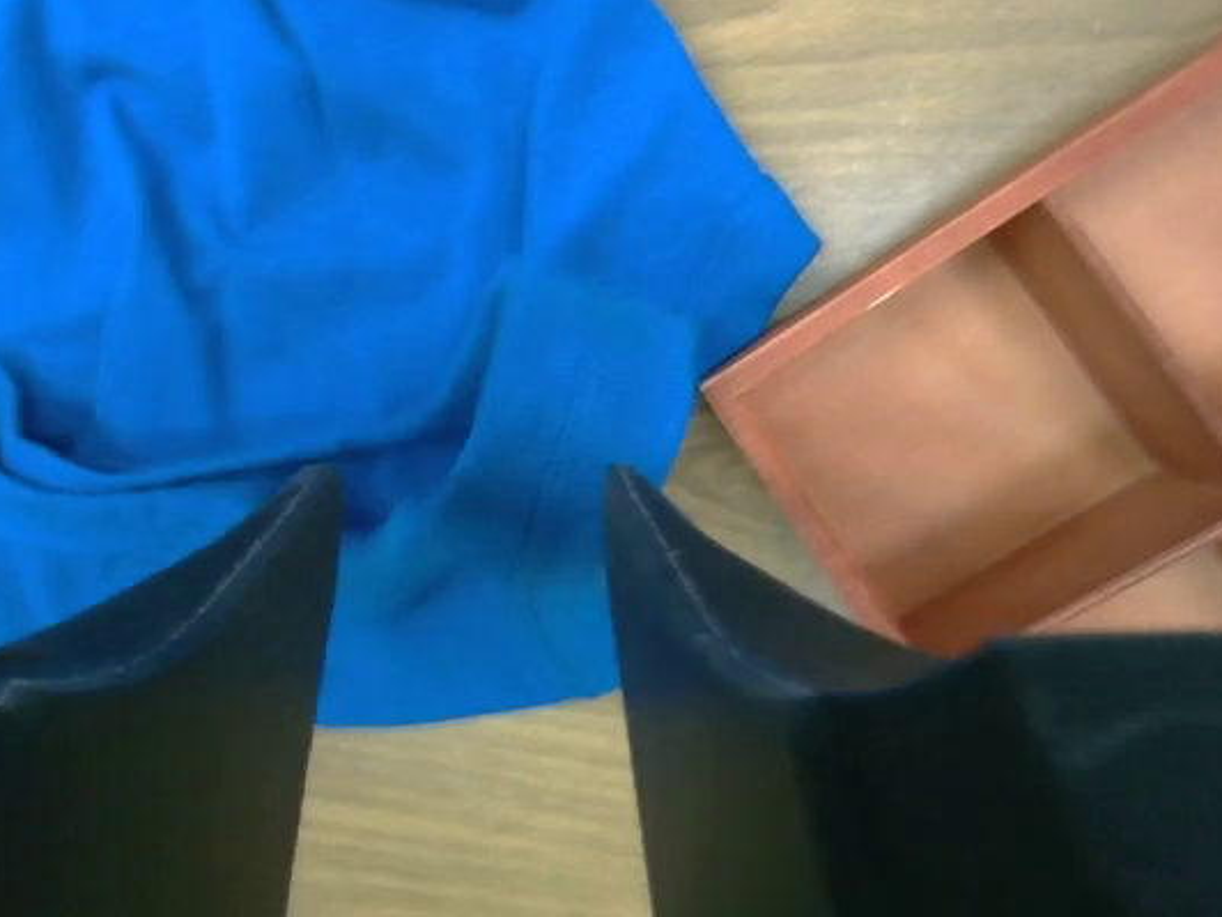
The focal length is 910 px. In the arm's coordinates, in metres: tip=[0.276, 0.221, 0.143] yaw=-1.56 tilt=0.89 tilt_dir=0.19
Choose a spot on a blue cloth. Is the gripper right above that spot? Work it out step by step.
Blue cloth: pixel (217, 152)
Spot straight below the gripper: (529, 460)
Gap right in the picture ~ -0.110 m
Gap up in the picture ~ 0.089 m
Picture right, in the arm's axes = (cos(yaw), sin(yaw)) = (cos(-1.56), sin(-1.56)) = (0.011, -1.000)
Picture up, in the arm's axes = (-sin(yaw), cos(yaw)) = (1.000, 0.011)
Move = gap right * picture right + gap up * picture up = -0.110 * (0.011, -1.000) + 0.089 * (1.000, 0.011) = (0.088, 0.111) m
Goal = tip + move = (0.276, 0.221) + (0.088, 0.111) = (0.364, 0.332) m
Length of the move = sqrt(0.088**2 + 0.111**2) = 0.142 m
Lined up (within 0.02 m)? 0.142 >= 0.02, so no
